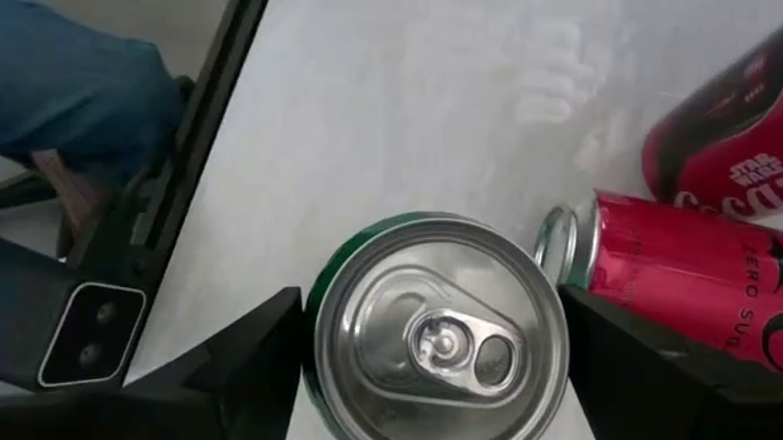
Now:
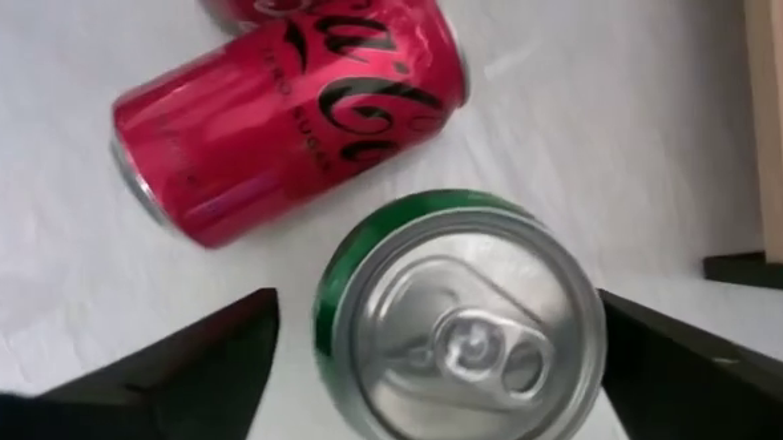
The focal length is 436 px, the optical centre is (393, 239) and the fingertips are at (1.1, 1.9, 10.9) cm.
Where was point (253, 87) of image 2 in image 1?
[724, 270]
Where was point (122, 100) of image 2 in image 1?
[609, 199]
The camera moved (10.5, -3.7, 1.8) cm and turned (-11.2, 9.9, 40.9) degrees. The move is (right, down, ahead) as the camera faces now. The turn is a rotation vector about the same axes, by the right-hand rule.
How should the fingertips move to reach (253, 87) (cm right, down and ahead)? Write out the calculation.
Same point in image 1: (724, 270)
Lens distortion: small
With the camera's turn undone = (724, 270) rotated by (11.2, -9.9, -40.9) degrees = (553, 3)
Disparity in x = 553 - 253 = 300 px
Pixels from centre = 553 - 393 = 160 px
Depth = (focal length * move right - pixels from centre * move ahead) / disparity = (436 * 10.5 - 160 * 1.8) / 300 = (4578 - 288) / 300 = 4290 / 300 = 14.3 cm
Right of the camera = (x - centre x) * depth / focal length = (253 - 393) * 14.3 / 436 = -4.6 cm
Down from the camera = (y - centre y) * depth / focal length = (87 - 239) * 14.3 / 436 = -5.0 cm
From the fingertips = (right, down, depth) - fingertips = (-4.6, -5.0, 14.3) - (1.1, 1.9, 10.9) = (-5.7, -6.9, 3.4) cm
Would the fingertips close on that exact spot? no
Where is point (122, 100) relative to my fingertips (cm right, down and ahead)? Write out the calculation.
Same point in image 1: (609, 199)
Lens distortion: small
With the camera's turn undone = (609, 199) rotated by (11.2, -9.9, -40.9) degrees = (431, 12)
Disparity in x = 431 - 122 = 309 px
Pixels from centre = 431 - 393 = 38 px
Depth = (focal length * move right - pixels from centre * move ahead) / disparity = (436 * 10.5 - 38 * 1.8) / 309 = (4578 - 68.4) / 309 = 4509.6 / 309 = 14.6 cm
Right of the camera = (x - centre x) * depth / focal length = (122 - 393) * 14.6 / 436 = -9.1 cm
Down from the camera = (y - centre y) * depth / focal length = (100 - 239) * 14.6 / 436 = -4.7 cm
From the fingertips = (right, down, depth) - fingertips = (-9.1, -4.7, 14.6) - (1.1, 1.9, 10.9) = (-10.2, -6.6, 3.7) cm
Would the fingertips close on that exact spot? no
